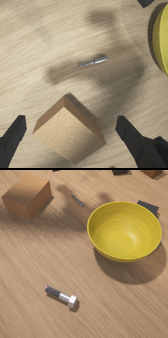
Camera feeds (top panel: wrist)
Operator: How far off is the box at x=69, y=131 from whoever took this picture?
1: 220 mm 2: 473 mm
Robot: 1
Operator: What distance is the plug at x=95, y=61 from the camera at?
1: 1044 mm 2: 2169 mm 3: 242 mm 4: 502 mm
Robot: 3
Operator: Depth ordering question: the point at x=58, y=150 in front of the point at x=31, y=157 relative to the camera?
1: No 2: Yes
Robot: 2
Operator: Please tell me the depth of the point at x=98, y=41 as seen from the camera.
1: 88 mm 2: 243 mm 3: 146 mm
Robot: 2
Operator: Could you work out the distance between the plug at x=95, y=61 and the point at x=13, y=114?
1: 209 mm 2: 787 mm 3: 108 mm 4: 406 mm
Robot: 1
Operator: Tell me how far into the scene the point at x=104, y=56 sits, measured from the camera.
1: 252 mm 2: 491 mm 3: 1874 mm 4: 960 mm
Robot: 1
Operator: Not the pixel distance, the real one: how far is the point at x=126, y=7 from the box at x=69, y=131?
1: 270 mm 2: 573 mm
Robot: 1
